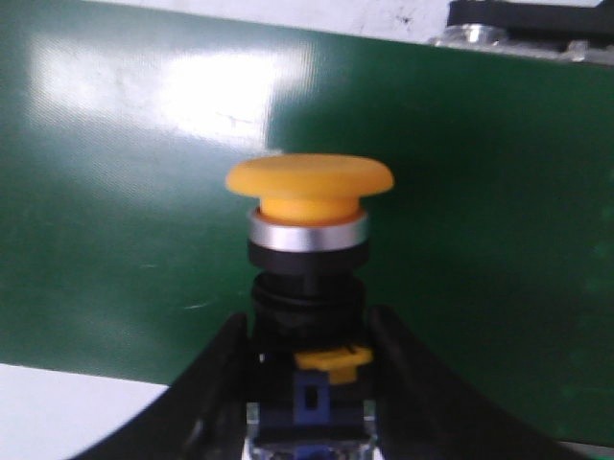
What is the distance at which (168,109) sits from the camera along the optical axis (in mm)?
179

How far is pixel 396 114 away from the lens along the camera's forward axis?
0.178 meters

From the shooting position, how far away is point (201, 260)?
188 mm

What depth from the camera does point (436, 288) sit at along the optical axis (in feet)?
0.617

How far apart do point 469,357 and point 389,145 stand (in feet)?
0.302

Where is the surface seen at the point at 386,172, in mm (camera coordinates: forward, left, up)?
(106, -18, 11)

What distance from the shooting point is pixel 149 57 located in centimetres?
17.7

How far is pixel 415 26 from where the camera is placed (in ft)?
0.700

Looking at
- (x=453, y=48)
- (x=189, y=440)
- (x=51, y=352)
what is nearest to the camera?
(x=189, y=440)

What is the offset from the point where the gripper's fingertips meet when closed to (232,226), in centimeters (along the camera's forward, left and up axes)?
(7.0, 3.1, 2.9)

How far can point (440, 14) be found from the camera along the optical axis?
0.690 feet

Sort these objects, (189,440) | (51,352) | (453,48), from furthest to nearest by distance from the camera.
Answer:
(51,352)
(453,48)
(189,440)

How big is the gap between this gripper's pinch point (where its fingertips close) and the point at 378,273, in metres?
0.076

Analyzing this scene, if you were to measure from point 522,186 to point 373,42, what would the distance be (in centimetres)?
7.8

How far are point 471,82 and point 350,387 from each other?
134 millimetres

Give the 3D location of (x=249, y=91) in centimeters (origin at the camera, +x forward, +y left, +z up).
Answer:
(17.8, 2.0, 4.8)

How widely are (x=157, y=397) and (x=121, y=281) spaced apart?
124 mm

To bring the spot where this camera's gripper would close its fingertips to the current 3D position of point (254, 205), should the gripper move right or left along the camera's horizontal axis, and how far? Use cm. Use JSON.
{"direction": "left", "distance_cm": 2.2}

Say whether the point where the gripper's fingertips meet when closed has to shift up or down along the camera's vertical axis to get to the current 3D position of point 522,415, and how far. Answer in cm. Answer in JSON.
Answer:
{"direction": "down", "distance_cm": 4.9}

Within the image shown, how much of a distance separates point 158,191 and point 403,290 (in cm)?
10.4

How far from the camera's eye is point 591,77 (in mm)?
174

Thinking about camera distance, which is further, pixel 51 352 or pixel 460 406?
pixel 51 352

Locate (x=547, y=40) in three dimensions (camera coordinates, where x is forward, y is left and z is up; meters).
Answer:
(0.187, -0.096, 0.070)

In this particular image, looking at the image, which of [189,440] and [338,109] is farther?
[338,109]

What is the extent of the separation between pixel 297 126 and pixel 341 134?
0.055 ft

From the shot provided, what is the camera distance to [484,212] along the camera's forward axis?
0.599 feet

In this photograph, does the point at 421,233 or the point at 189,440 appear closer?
the point at 189,440
